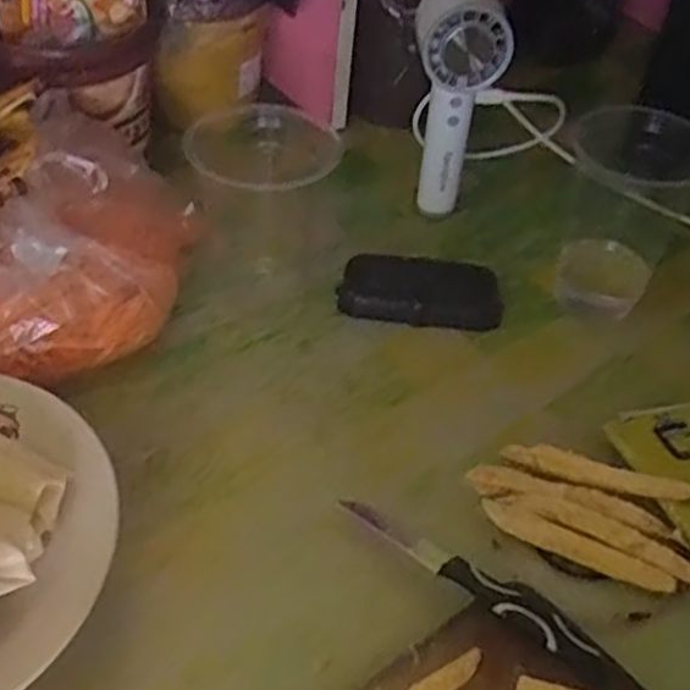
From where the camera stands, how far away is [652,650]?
0.402 meters

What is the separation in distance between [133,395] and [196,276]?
10.9 centimetres

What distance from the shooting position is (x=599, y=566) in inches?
16.62

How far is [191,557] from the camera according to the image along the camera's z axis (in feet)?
1.362

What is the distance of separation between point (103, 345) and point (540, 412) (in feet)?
0.879

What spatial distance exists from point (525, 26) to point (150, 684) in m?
0.976

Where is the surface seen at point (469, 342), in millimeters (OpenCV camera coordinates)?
(80, -1, 541)

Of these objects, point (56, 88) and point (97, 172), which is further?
point (56, 88)

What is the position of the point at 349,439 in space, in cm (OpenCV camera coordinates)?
(0.3, 5.3, 47.1)

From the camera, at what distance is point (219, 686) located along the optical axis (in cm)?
37.7

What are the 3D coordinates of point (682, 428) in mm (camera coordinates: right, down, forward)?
(195, 48, 486)

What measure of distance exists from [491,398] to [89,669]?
0.893ft

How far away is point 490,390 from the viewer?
51.9 centimetres

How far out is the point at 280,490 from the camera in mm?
444

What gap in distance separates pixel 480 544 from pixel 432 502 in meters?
0.033

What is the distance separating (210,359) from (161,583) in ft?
0.509

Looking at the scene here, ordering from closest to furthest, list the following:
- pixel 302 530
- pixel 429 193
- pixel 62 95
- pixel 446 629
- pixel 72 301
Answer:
pixel 446 629, pixel 302 530, pixel 72 301, pixel 62 95, pixel 429 193

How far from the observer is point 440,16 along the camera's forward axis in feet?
1.787

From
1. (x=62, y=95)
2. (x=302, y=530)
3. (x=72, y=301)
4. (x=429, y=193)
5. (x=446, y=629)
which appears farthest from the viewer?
(x=429, y=193)

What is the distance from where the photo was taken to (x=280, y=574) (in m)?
0.411

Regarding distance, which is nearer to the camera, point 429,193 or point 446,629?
point 446,629

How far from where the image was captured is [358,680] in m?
0.368
